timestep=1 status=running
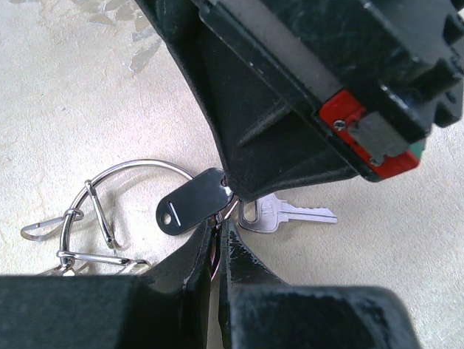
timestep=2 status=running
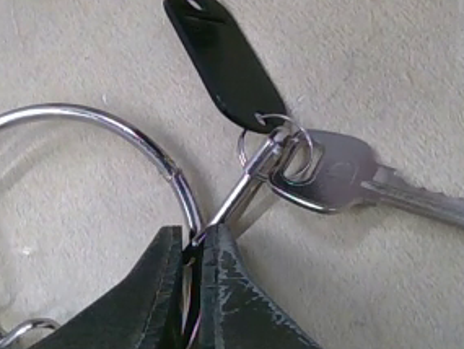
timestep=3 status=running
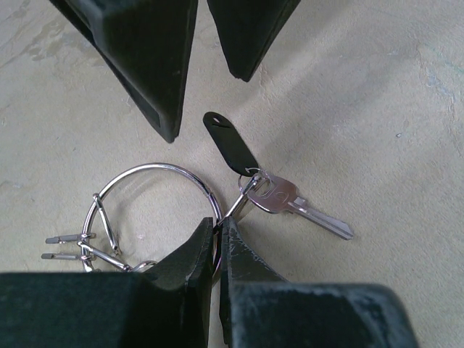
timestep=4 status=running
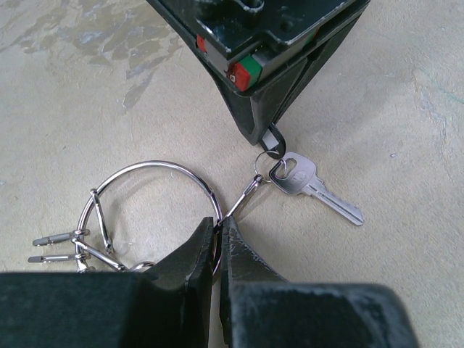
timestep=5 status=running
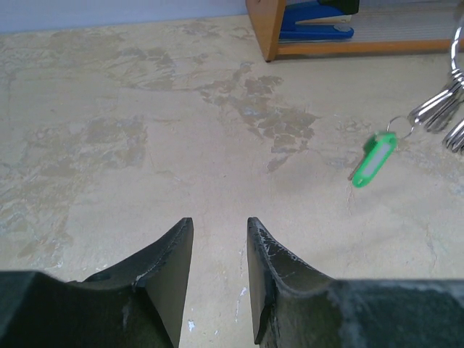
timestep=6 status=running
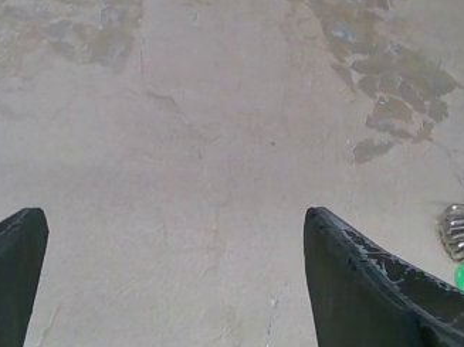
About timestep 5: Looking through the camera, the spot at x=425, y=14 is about 22 in away.
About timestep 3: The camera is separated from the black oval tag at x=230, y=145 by 7 in.
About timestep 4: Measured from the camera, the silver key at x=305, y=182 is 6 in away.
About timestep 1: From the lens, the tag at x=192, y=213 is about 6 in away.
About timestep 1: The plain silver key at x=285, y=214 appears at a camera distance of 6 in.
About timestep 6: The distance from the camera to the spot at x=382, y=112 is 14 in.
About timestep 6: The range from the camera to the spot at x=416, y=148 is 14 in.
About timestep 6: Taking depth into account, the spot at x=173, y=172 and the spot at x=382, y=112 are 6 in apart.
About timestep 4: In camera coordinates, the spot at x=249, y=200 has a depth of 6 in.
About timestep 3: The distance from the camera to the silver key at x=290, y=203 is 6 in.
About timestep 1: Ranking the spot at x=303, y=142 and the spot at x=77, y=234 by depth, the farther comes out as the spot at x=77, y=234.
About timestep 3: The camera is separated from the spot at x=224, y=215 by 6 in.
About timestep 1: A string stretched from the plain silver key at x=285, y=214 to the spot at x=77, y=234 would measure 5 in.
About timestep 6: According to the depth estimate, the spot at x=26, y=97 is 11 in from the camera.
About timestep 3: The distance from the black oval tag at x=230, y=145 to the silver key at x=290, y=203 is 2 in.
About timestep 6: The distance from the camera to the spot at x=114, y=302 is 10 in.
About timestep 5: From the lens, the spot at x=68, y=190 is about 12 in away.
